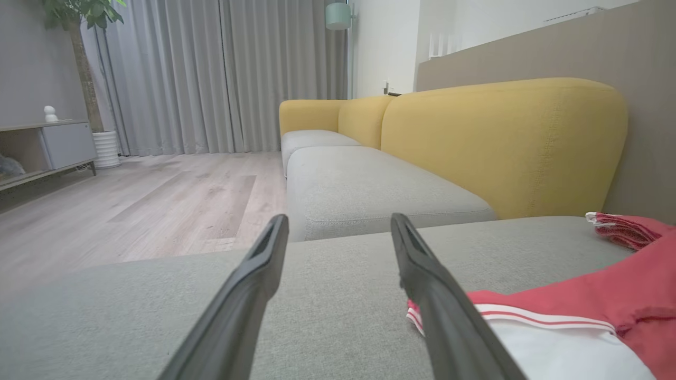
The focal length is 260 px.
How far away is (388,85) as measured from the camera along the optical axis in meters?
2.194

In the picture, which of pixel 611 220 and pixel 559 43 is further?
pixel 559 43

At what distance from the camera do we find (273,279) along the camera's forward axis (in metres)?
0.082

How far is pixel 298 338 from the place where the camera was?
0.761 feet

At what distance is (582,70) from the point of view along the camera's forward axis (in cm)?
77.6

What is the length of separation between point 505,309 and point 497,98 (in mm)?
767

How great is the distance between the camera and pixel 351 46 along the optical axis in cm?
318.1

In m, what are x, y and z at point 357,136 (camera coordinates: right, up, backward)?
(0.158, 0.526, -2.094)

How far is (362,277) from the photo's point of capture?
31.6 centimetres

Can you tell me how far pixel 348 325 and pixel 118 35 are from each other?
411.0 centimetres

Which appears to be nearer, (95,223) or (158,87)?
(95,223)

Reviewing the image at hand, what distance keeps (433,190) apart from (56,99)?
3.332 meters

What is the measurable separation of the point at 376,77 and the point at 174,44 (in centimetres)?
243.9

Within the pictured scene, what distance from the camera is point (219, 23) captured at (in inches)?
116.78

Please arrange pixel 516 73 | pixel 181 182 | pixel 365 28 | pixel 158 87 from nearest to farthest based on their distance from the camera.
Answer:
pixel 516 73, pixel 181 182, pixel 365 28, pixel 158 87

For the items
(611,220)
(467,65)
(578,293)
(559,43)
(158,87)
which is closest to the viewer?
(578,293)

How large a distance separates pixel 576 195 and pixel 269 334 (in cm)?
83.8

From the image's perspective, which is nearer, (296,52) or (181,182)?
(181,182)

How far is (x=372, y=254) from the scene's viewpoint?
0.374m

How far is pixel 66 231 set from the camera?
48.77 inches

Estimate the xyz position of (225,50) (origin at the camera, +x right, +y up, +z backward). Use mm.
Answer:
(-1362, 1821, -3068)

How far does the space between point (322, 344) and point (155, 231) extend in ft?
4.483

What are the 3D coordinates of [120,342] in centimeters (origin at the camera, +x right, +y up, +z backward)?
(-20.2, -13.1, -22.8)
